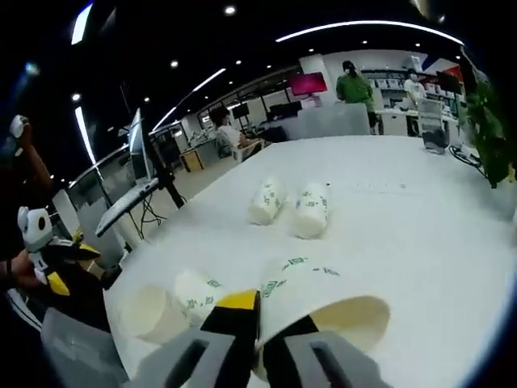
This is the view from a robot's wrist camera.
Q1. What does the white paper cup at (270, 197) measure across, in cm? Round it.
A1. Roughly 6 cm.

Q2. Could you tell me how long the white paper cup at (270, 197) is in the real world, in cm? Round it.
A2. Roughly 11 cm.

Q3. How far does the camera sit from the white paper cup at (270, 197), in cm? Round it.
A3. Roughly 34 cm.

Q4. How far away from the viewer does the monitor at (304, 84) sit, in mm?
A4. Roughly 2071 mm.

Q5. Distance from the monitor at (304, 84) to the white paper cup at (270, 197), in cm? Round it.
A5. Roughly 265 cm.

